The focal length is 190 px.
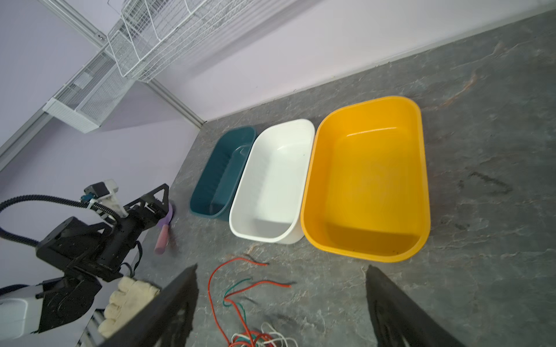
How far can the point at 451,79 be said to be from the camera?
0.349 metres

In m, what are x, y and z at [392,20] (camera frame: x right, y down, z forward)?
(0.240, -0.294, 0.419)

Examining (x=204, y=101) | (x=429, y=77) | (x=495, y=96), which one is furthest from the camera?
(x=204, y=101)

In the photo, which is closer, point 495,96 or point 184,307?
point 184,307

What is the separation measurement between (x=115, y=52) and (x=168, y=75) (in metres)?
0.184

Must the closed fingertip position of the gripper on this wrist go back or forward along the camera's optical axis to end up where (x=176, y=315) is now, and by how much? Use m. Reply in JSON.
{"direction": "back", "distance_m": 0.018}

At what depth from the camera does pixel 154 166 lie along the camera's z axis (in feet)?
2.557

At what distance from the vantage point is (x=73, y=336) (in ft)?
1.954

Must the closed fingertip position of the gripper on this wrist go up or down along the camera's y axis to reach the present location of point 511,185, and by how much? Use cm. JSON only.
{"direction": "up", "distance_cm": 2.9}

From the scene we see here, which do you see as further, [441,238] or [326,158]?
[326,158]

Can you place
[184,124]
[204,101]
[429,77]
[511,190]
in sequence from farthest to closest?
[184,124], [204,101], [429,77], [511,190]

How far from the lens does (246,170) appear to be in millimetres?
441

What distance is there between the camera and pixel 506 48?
32.3 cm

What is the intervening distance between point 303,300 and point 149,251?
1.840 feet

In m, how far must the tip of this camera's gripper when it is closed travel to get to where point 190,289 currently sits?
0.040

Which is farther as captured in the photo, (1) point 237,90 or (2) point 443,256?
(1) point 237,90

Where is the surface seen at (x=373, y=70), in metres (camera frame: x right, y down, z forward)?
(0.220, -0.216, 0.465)

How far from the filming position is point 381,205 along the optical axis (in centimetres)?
30.8

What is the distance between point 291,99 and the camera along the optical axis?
595mm

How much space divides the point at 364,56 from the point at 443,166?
33.1 centimetres

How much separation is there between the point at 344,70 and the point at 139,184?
2.611ft

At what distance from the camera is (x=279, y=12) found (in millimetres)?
469

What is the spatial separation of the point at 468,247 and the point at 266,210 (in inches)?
12.84

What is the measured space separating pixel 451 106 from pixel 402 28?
21.4cm

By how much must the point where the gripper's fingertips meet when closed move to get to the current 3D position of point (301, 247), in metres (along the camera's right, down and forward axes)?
(0.038, 0.086, 0.255)

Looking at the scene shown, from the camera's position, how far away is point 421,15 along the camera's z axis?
0.399 meters

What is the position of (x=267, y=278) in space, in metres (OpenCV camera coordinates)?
(-0.026, 0.192, 0.359)
